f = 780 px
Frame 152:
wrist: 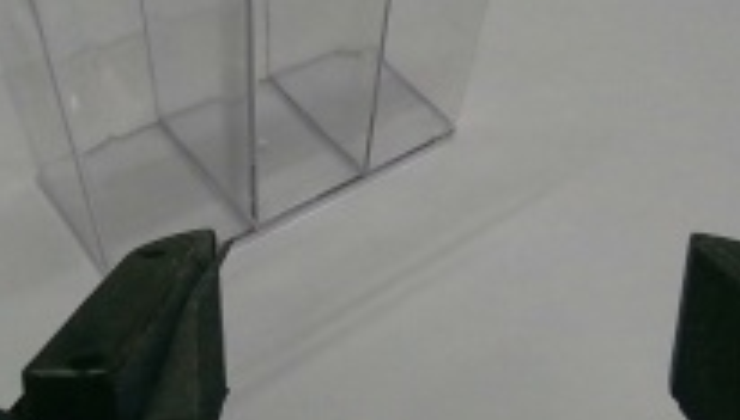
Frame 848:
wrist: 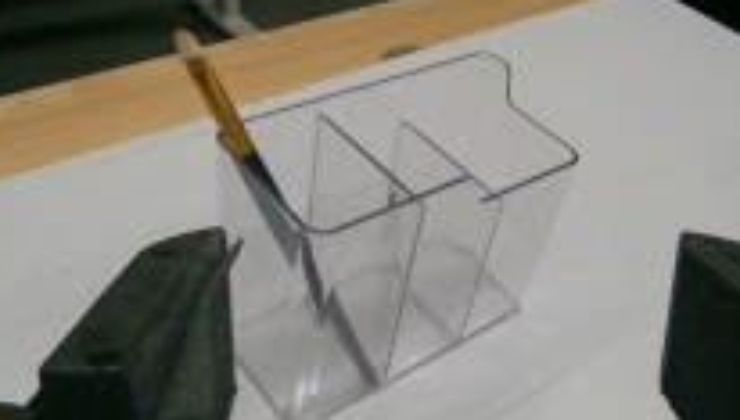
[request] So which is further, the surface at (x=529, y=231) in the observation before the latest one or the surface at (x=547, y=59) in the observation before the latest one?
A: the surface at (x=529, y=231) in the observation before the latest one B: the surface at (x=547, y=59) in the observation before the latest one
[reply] B
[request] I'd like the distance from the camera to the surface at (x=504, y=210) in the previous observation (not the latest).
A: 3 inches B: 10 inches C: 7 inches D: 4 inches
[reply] B
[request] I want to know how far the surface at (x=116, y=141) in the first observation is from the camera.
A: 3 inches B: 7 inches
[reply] B
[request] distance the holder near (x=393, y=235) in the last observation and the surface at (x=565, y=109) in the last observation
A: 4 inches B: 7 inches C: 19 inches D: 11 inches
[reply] D
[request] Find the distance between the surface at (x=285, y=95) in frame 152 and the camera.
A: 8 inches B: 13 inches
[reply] A
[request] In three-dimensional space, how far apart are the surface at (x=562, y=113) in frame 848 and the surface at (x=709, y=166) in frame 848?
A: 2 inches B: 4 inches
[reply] B
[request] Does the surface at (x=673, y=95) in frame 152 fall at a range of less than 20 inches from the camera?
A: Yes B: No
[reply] A
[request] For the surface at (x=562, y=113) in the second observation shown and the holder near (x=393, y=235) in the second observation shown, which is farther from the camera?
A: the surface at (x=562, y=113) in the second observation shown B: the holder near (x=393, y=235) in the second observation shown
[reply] A
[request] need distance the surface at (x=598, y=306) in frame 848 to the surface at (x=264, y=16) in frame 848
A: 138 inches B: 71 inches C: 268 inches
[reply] B
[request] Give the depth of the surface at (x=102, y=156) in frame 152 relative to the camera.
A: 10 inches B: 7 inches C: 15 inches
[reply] B
